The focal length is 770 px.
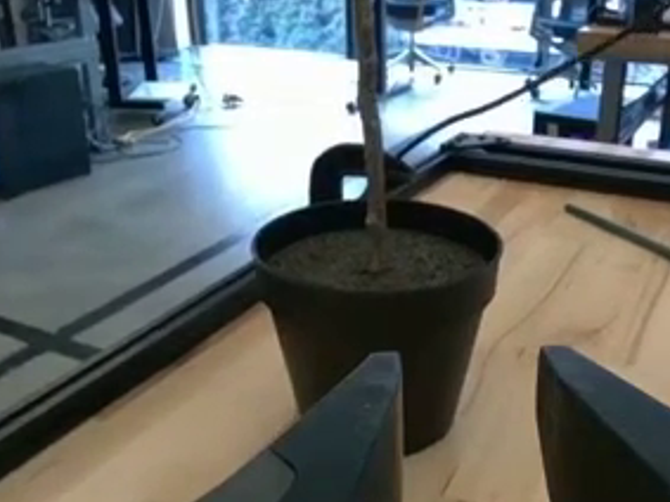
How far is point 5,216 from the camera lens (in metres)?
3.214

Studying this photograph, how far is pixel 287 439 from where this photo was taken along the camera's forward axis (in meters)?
0.076

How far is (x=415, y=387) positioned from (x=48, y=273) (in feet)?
8.317

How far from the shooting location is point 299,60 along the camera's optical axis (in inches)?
201.97

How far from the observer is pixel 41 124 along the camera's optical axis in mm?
3492

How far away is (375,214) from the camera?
14.54 inches

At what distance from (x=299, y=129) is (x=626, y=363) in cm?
408.0

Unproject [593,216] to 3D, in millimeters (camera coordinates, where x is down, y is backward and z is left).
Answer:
(-30, -663, -229)

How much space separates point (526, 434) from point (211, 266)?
7.811 feet

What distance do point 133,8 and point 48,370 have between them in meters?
3.321

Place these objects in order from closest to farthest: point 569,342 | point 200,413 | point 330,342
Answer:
point 330,342 → point 200,413 → point 569,342

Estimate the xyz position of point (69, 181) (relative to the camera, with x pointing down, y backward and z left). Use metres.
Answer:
(-0.323, -3.652, 1.217)

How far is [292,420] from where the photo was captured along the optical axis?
408 millimetres

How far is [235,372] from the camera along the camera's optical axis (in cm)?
45.3

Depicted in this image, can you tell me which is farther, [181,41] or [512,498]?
[181,41]

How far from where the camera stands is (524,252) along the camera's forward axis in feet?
1.989

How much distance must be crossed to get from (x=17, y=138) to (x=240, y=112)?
1.592 meters

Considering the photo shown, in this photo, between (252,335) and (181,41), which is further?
(181,41)

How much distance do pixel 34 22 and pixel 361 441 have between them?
4131mm

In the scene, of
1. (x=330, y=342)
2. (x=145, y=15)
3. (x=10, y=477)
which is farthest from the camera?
(x=145, y=15)

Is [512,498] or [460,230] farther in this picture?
[460,230]

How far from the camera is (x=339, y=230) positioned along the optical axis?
42.1 cm

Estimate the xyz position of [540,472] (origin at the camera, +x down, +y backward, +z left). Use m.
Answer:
(0.106, -0.360, -0.099)
